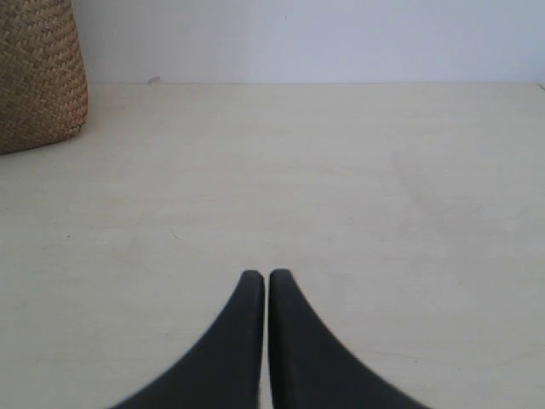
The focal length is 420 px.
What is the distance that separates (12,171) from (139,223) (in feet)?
0.64

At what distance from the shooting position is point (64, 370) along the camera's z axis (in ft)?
0.94

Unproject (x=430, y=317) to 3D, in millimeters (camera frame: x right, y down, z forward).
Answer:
(118, 95, 311)

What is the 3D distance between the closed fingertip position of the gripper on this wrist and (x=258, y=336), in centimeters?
3.7

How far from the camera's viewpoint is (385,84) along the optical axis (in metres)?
0.66

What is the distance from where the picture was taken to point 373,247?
37.1cm

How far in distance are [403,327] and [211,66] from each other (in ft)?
1.60

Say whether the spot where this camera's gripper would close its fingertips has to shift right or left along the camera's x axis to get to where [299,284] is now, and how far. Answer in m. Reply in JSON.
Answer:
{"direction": "right", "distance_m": 0.024}

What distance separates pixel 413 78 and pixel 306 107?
0.595 ft

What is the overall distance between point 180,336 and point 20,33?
14.08 inches

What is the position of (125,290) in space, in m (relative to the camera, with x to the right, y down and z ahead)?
(-0.116, 0.081, 0.339)

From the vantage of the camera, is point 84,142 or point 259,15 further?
point 259,15

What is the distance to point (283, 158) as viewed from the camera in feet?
1.62

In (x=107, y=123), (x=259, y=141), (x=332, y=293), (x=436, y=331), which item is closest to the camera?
(x=436, y=331)

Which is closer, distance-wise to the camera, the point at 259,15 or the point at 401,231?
the point at 401,231

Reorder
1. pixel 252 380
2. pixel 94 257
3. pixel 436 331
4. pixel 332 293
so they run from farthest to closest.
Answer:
pixel 94 257, pixel 332 293, pixel 436 331, pixel 252 380

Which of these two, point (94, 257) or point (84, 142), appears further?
point (84, 142)

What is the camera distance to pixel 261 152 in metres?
0.51

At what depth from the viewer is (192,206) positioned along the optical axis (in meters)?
0.42

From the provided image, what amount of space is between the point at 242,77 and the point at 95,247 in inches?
14.89

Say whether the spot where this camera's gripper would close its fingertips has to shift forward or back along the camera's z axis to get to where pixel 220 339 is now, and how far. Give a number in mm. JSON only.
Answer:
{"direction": "back", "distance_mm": 40}

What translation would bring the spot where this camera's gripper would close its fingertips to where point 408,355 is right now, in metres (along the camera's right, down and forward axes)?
(0.094, 0.081, 0.167)

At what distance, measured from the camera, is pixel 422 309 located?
0.32 m

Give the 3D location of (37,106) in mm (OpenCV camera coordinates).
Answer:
(-267, -95, 488)

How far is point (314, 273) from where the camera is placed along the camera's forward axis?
0.35m

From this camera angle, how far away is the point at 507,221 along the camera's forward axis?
0.39 metres

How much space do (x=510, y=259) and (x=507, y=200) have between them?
0.282 ft
